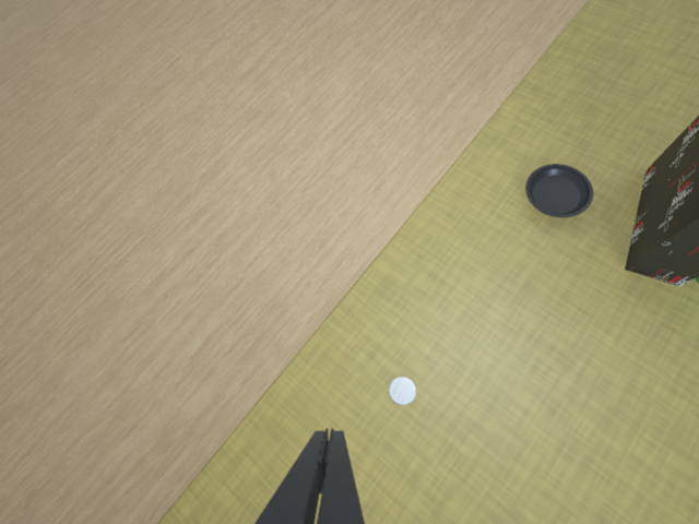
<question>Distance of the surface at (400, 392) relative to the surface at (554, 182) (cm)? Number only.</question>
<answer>23.8</answer>
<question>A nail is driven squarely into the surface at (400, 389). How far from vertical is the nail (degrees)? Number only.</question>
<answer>0</answer>
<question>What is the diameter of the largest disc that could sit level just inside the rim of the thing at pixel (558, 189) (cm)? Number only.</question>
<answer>5.1</answer>
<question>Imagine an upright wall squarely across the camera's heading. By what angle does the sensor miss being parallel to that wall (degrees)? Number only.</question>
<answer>66</answer>
